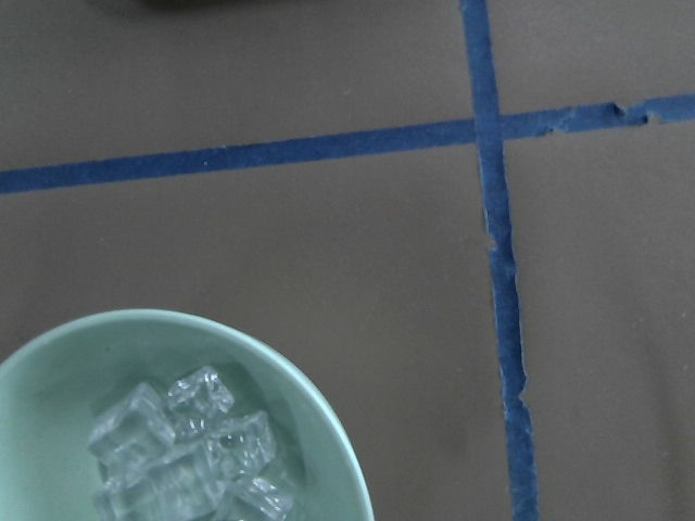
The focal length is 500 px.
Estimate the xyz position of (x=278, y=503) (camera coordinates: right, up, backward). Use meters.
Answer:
(-0.026, -0.092, -0.189)

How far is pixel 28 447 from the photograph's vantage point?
0.17m

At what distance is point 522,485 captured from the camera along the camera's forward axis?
0.614 feet

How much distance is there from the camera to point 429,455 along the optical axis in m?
0.19

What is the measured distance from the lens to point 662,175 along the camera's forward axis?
18.7cm

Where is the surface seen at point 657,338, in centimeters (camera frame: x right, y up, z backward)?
(11.4, -2.9, -18.5)

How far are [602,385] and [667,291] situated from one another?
0.04 m

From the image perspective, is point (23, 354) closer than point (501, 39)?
Yes

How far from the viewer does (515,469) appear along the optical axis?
18.8cm

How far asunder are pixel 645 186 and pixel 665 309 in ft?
0.15

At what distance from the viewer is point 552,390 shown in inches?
7.39

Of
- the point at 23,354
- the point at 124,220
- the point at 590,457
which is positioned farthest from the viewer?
the point at 124,220

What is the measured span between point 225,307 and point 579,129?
0.15m

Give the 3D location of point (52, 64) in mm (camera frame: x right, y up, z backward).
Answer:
(-127, 84, -215)

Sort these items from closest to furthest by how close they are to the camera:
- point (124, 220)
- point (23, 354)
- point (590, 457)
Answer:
point (23, 354) → point (590, 457) → point (124, 220)

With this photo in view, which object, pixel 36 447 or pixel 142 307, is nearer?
pixel 36 447

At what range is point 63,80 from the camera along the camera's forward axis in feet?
0.70

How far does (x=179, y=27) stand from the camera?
21.0 centimetres

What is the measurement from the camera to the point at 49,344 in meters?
0.16

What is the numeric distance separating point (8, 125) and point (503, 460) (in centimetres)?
24.6

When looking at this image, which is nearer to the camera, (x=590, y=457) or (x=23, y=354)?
(x=23, y=354)

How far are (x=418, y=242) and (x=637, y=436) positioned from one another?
0.352ft

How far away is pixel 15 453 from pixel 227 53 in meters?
0.17
